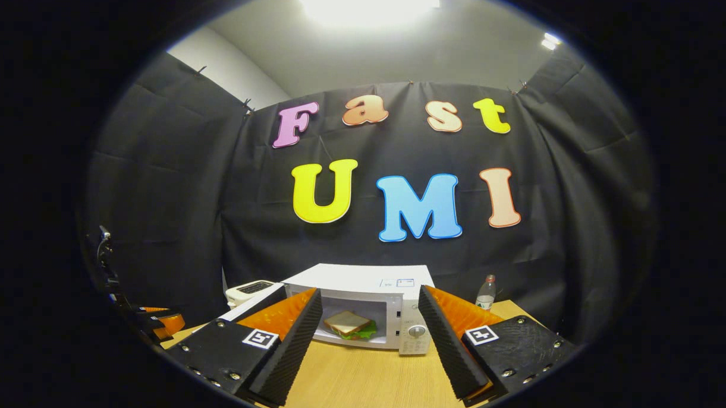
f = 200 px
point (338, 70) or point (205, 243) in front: Point (205, 243).
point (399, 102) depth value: 0.872 metres.
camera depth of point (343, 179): 0.830 metres.
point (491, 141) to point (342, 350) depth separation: 0.349 metres.
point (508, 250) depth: 0.622 metres.
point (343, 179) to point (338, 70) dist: 1.962 metres.
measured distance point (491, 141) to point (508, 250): 0.586 metres.
